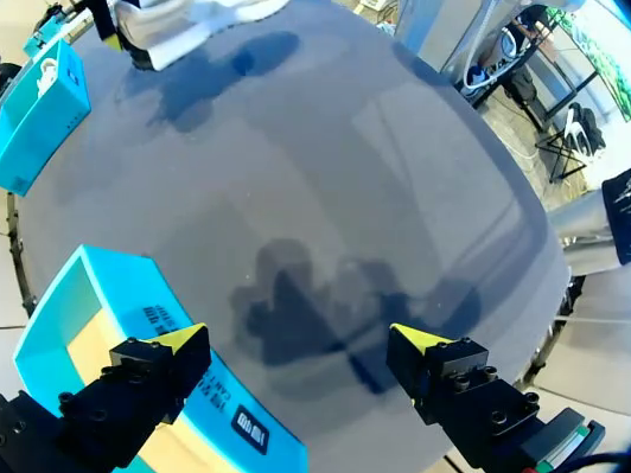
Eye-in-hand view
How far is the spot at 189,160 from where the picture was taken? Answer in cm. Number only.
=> 33.3
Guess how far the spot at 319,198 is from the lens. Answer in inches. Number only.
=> 13.4
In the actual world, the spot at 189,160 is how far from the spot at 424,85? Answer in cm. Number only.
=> 45.0
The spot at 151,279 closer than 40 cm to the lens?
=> Yes.
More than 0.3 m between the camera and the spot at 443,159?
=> Yes.
